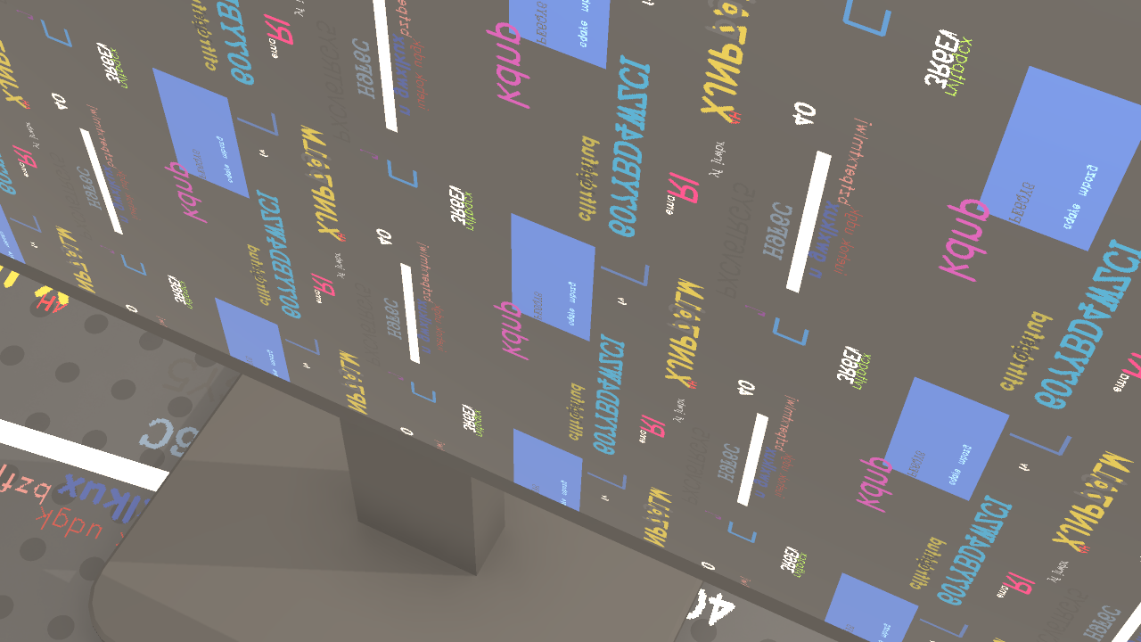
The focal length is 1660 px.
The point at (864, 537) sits 485 mm from the camera.
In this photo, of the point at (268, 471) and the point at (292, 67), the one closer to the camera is the point at (292, 67).
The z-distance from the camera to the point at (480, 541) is 651 mm.
